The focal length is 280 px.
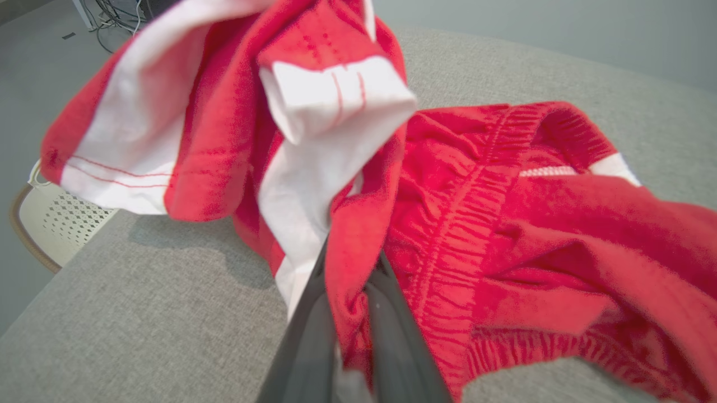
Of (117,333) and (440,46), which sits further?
(440,46)

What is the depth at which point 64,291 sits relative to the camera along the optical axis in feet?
0.441

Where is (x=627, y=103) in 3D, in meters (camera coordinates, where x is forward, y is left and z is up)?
(0.188, -0.194, 0.066)

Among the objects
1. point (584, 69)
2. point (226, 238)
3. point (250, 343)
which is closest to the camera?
point (250, 343)

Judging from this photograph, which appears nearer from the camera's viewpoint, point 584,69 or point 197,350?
point 197,350

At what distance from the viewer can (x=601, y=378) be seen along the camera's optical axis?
0.094 metres

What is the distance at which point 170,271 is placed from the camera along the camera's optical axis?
13.4 cm

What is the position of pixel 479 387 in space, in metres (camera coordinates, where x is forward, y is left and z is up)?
(0.096, -0.044, -0.068)

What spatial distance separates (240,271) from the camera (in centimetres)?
13.1

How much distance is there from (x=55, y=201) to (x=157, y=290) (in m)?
0.553

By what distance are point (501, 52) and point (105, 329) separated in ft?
1.078

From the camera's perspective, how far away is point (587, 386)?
9.3cm

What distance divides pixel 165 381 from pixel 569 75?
315 millimetres

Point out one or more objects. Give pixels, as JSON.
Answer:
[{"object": "garment", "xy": [504, 224]}]

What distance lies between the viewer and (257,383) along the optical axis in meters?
0.104

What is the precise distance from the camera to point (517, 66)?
0.221m

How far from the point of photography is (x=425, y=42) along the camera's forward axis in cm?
25.4

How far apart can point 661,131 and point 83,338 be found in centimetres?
34.4
